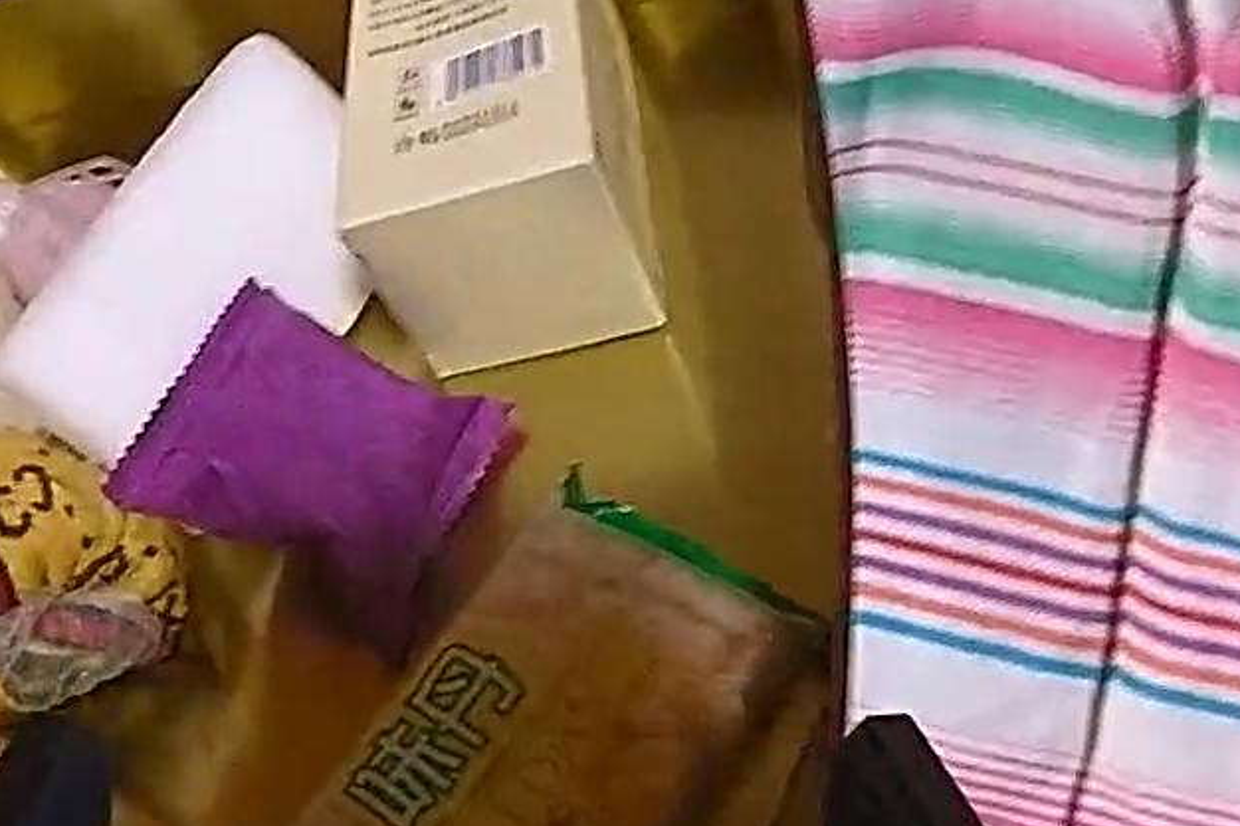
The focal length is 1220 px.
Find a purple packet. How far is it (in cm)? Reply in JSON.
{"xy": [288, 438], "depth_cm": 21.7}
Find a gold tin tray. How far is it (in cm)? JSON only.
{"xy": [706, 420], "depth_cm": 23.2}
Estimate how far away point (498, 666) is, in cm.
19.0
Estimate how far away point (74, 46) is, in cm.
33.9
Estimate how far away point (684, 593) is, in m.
0.190
